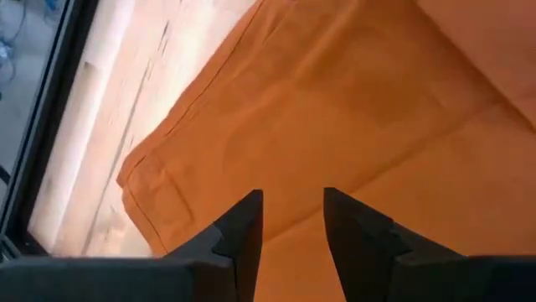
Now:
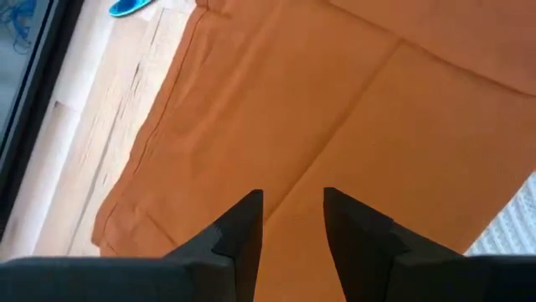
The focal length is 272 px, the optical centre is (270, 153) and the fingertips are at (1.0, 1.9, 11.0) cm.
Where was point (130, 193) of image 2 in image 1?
[159, 152]
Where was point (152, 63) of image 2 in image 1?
[182, 21]
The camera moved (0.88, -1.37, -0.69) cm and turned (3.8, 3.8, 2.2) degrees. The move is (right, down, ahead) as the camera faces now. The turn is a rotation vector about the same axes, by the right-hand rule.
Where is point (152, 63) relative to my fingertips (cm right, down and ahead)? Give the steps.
In image 1: (182, 21)
Lens distortion: small
With the camera's turn undone = (182, 21) rotated by (-3.8, -3.8, -2.2) degrees = (160, 44)
Shift in y = 44 - 63 = -19 px
Pixels from centre = 44 - 153 = -109 px
Depth = (focal length * move down - pixels from centre * move ahead) / shift = (272 * (-1.37) - (-109) * (-0.69)) / (-19) = (-372.64 - 75.21) / (-19) = -447.85 / (-19) = 23.6 cm
Right of the camera = (x - centre x) * depth / focal length = (152 - 270) * 23.6 / 272 = -10.2 cm
Down from the camera = (y - centre y) * depth / focal length = (63 - 153) * 23.6 / 272 = -7.8 cm
From the fingertips = (right, down, depth) - fingertips = (-10.2, -7.8, 23.6) - (1.0, 1.9, 11.0) = (-11.2, -9.7, 12.6) cm
Between the fingers? no
